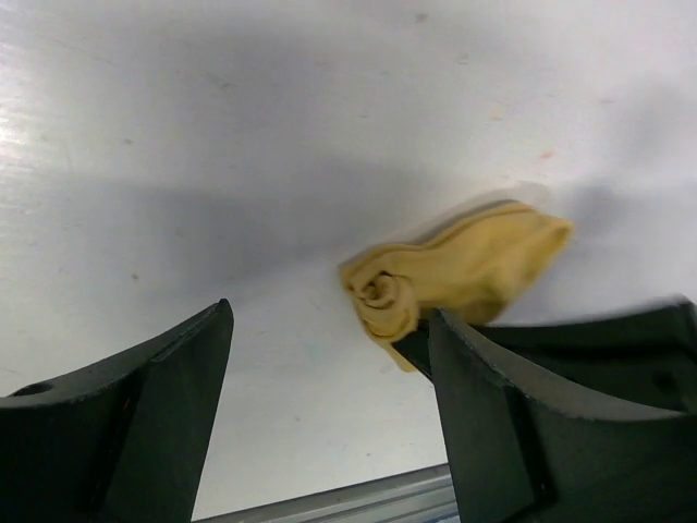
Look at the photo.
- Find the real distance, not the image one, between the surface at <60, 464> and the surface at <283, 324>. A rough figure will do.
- Roughly 6 inches.
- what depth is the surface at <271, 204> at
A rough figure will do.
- Somewhere near 7 inches.
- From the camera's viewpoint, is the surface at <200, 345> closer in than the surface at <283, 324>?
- yes
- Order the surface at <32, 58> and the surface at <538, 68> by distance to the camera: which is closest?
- The surface at <32, 58> is closer to the camera.
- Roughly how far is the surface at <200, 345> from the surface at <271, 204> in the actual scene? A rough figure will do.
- Somewhere around 3 inches.
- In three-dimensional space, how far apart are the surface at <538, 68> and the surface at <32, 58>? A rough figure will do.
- It's about 8 inches.
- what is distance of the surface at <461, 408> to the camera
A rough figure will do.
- About 4 inches from the camera.
